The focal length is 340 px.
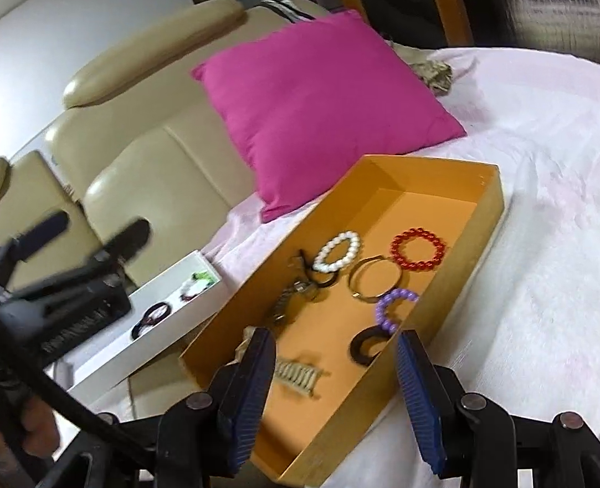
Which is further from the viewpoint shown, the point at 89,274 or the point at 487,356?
the point at 487,356

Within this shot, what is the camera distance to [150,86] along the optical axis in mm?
674

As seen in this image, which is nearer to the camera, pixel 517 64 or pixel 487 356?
pixel 487 356

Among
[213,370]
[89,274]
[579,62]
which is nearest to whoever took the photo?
[89,274]

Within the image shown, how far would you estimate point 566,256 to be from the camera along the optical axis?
10.73 inches

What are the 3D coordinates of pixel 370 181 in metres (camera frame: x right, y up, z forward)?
(0.100, 0.090, 0.474)

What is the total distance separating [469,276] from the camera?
12.09 inches

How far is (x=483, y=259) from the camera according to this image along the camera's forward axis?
1.027 ft

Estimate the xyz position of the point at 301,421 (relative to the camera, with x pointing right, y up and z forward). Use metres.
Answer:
(-0.001, -0.167, 0.292)

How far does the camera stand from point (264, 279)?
1.323 feet

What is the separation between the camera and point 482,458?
0.173 feet

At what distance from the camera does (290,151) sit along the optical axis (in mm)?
524

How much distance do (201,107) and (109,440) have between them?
0.692 metres

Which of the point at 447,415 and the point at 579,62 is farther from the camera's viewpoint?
the point at 579,62

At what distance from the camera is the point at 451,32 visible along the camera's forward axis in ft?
2.544

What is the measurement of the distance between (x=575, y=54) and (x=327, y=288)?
41.14 inches

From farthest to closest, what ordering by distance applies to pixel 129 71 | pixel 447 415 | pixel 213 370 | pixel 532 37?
pixel 532 37 > pixel 129 71 > pixel 213 370 > pixel 447 415

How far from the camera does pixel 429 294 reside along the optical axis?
0.862ft

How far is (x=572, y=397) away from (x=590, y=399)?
1.7cm

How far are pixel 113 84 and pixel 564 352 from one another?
89.5cm

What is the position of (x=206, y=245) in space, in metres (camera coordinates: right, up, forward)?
(-0.170, -0.003, 0.605)

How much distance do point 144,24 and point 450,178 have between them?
14.458ft

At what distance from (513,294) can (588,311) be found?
7.8 centimetres
